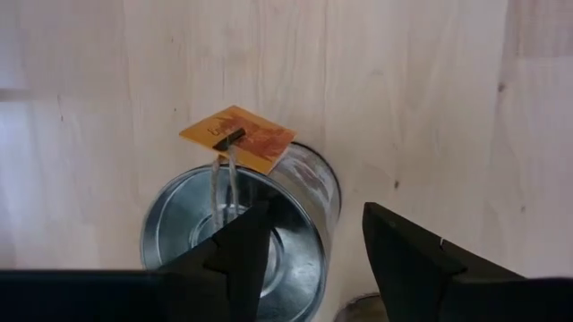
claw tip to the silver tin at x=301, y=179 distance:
0.8 in
